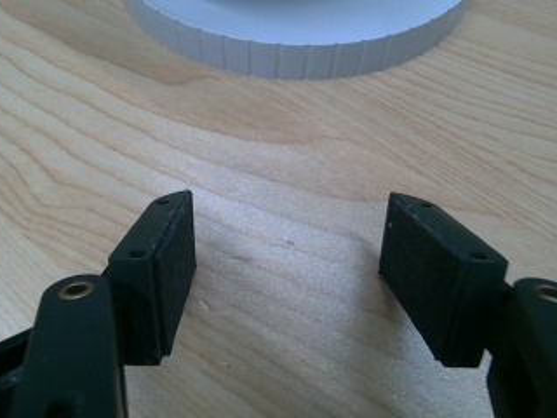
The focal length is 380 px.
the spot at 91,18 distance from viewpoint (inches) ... 6.2
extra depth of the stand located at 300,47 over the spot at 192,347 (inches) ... 1.5
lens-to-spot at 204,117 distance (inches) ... 5.2
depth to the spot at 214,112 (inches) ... 5.3
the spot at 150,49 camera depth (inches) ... 5.9
